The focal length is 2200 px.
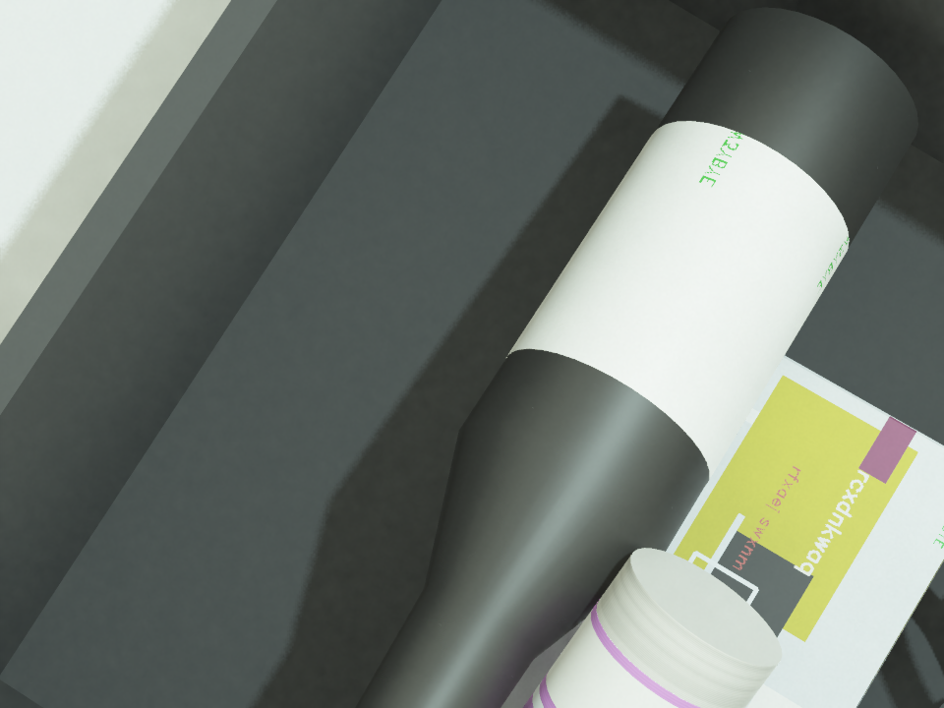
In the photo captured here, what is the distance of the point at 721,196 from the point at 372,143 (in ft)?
0.511

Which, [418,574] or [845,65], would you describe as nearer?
[845,65]

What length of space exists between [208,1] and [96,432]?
164 millimetres

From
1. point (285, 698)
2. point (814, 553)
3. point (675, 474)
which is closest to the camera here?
point (675, 474)

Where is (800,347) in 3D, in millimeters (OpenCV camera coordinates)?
(99, -2, 664)

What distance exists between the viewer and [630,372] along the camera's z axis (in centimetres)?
53.3

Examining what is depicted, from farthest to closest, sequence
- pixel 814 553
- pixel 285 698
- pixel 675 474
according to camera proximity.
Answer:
pixel 285 698, pixel 814 553, pixel 675 474

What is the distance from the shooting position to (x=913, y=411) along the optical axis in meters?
0.660

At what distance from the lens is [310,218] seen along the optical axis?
67.1cm

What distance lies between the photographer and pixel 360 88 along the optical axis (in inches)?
25.44

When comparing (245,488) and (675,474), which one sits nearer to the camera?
(675,474)

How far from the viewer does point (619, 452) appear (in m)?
0.527

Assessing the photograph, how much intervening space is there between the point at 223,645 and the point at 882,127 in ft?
0.798

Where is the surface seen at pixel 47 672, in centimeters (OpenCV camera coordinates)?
(-12.5, 9.4, 64.8)

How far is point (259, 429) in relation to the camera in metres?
0.660

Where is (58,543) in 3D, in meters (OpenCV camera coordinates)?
(-0.116, 0.053, 0.620)

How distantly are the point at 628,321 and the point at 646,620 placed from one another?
0.248 ft

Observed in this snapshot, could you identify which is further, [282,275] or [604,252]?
[282,275]

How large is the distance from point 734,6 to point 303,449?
18.4cm

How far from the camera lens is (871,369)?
66.2cm

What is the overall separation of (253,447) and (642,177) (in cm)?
16.2

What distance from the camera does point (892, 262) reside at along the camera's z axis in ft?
2.191

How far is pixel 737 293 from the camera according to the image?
54.5 centimetres
